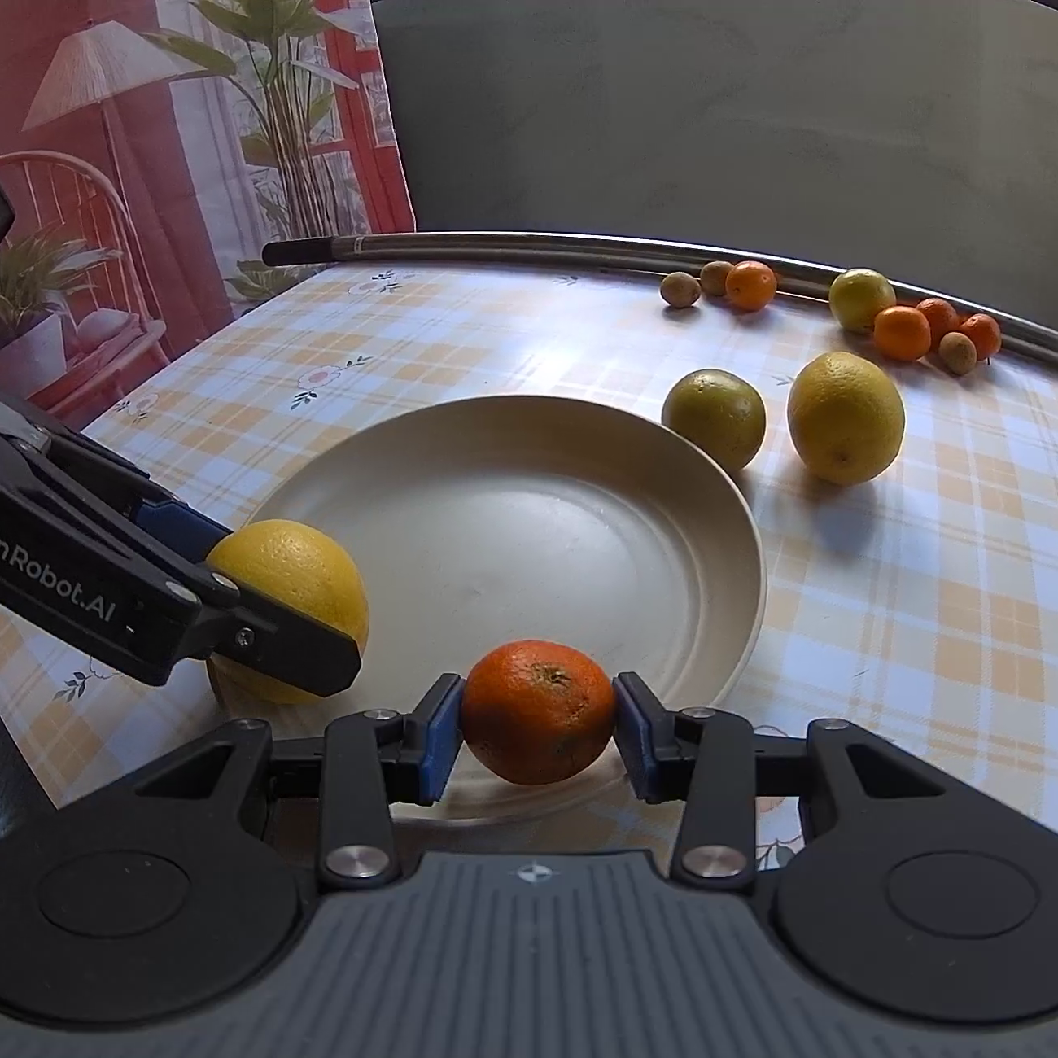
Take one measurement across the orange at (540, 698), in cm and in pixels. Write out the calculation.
True size ≈ 3.0 cm
Endpoints: (523, 784), (551, 643)
Size in the image = sqrt((551 - 523)^2 + (784 - 643)^2) = 144 px
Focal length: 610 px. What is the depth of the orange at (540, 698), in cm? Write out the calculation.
Depth = focal length * true size / size in the image = 610 * 3.0 / 144 = 12.7 cm
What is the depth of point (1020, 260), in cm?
90.4
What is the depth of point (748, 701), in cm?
17.3
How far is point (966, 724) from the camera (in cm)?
14.9
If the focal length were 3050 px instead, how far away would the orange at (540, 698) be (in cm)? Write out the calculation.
Depth = focal length * true size / size in the image = 3050 * 3.0 / 144 = 63.5 cm
